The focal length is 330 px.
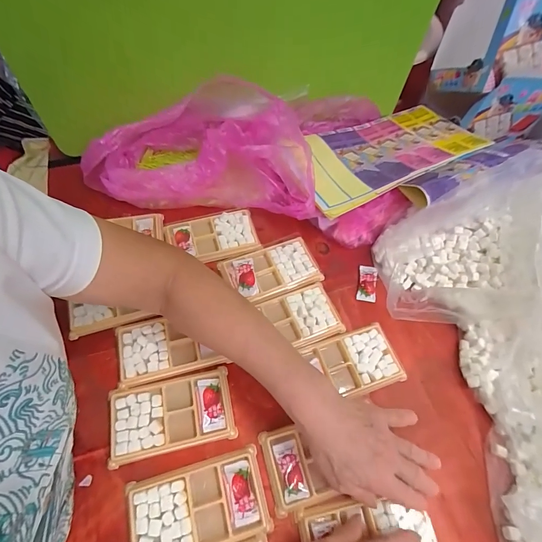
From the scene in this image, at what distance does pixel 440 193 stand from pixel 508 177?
9.1 centimetres

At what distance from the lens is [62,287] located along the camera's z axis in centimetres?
25.3

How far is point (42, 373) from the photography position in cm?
23.8

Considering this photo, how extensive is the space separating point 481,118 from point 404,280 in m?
0.350

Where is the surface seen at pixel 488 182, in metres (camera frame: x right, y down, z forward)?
(0.298, -0.121, 0.448)

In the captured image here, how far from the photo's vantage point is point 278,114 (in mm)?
461

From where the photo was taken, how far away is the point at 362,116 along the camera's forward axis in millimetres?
615

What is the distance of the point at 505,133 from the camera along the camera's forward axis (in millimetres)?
620

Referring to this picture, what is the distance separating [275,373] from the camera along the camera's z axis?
0.308 m

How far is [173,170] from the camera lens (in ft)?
1.743

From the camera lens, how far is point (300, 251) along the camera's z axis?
497 millimetres

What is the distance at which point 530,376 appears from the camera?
1.328ft

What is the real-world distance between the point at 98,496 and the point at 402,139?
0.685m

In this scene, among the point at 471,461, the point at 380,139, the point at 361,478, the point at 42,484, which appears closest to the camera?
the point at 42,484

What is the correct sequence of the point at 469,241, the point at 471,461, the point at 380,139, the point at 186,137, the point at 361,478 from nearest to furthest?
the point at 361,478 < the point at 471,461 < the point at 469,241 < the point at 186,137 < the point at 380,139

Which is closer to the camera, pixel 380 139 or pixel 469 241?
pixel 469 241

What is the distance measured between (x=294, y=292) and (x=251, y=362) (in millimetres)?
168

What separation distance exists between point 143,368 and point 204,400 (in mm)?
86

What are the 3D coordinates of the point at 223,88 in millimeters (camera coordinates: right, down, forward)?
(-75, -288, 515)

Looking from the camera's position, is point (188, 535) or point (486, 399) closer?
point (188, 535)

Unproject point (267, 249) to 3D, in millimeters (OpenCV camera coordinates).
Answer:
(-5, -32, 495)

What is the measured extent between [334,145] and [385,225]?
0.174 meters

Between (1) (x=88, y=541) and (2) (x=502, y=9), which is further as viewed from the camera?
(2) (x=502, y=9)
